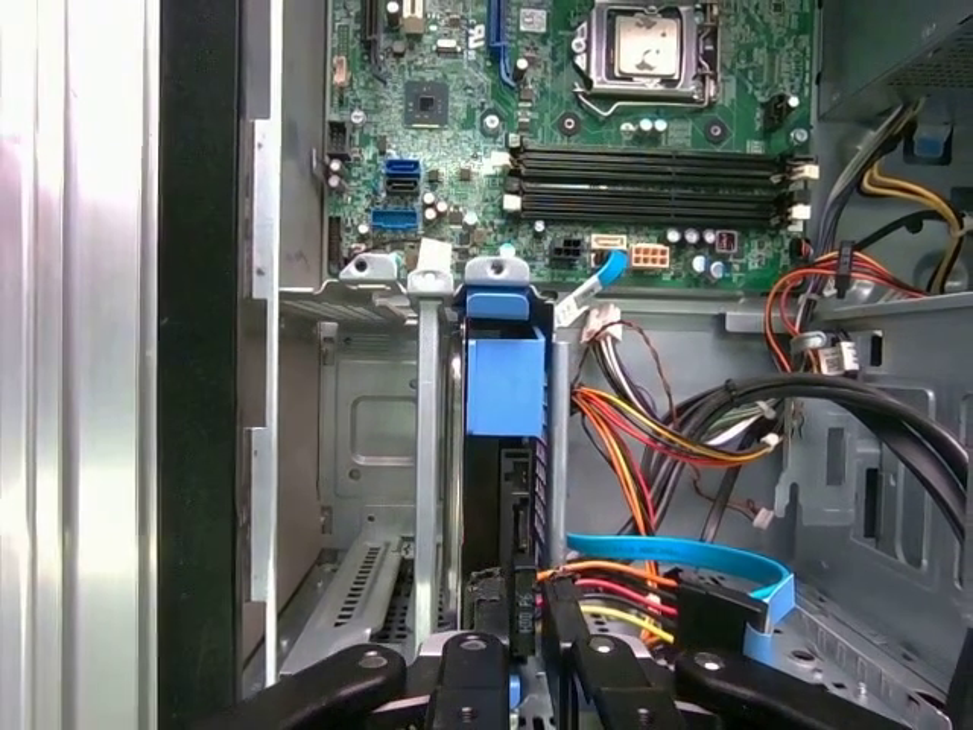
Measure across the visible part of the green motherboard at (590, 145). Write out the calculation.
Real size ≈ 24.7 cm
Edges: (329, 145), (808, 145)
Size in the image = 808 − 329 = 479 px
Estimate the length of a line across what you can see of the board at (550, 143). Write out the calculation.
Real size ≈ 23.8 cm
Edges: (347, 142), (807, 146)
Size in the image = √((807 − 347)² + (146 − 142)²) = 460 px
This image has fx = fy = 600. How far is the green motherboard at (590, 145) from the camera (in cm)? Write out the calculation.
Distance = focal length × real size / size in the image = 600 × 24.7 / 479 = 30.9 cm
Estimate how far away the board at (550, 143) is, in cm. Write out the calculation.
Distance = focal length × real size / size in the image = 600 × 23.8 / 460 = 31.0 cm
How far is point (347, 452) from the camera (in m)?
0.32
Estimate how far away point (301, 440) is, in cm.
28.0
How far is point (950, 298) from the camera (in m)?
0.22
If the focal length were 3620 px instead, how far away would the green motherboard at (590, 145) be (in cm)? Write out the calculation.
Distance = focal length × real size / size in the image = 3620 × 24.7 / 479 = 186.7 cm
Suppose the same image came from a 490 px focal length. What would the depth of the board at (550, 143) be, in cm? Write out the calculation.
Distance = focal length × real size / size in the image = 490 × 23.8 / 460 = 25.4 cm
